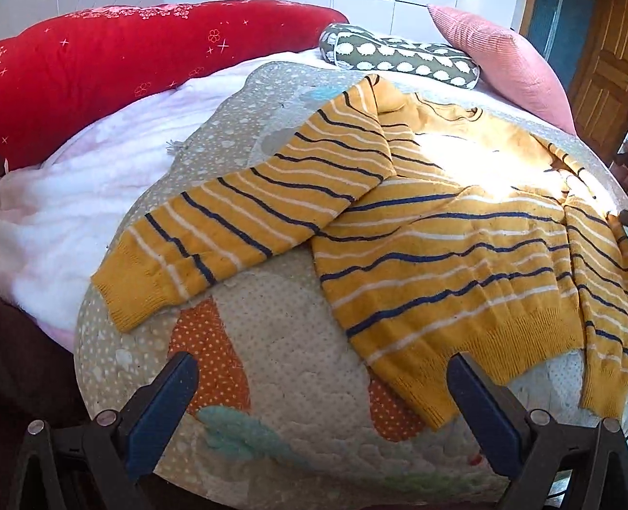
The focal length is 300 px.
From the viewpoint of this photo, the pink pillow near (502, 54) is 43.1 cm away.
The distance between the lens and pixel (188, 236) is 21.9 cm.
The camera sees the green patterned cushion near (402, 59) at a depth of 57.6 cm.
The camera is separated from the red bolster near (123, 83) by 41.2 cm.
The range from the camera to the yellow sweater near (445, 252) is 22.1 cm.
The patterned quilt near (277, 352) sits 17.8 cm from the camera.
